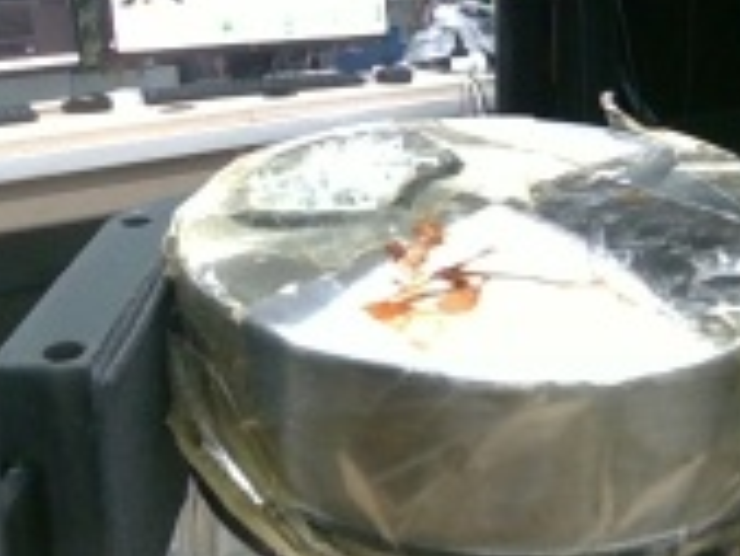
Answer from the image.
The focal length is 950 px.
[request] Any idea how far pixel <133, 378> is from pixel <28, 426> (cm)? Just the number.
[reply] 0.8
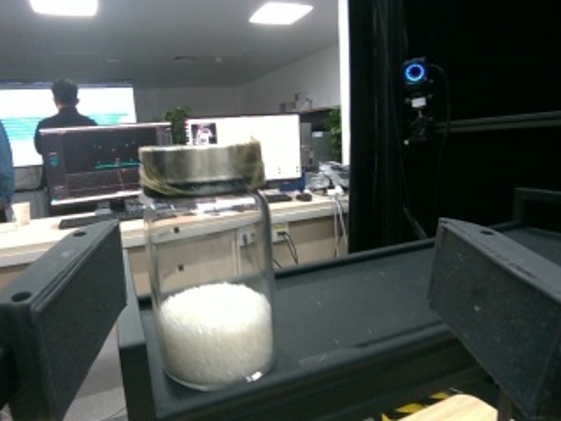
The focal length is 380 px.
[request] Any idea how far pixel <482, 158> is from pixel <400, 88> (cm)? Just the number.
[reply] 32.2
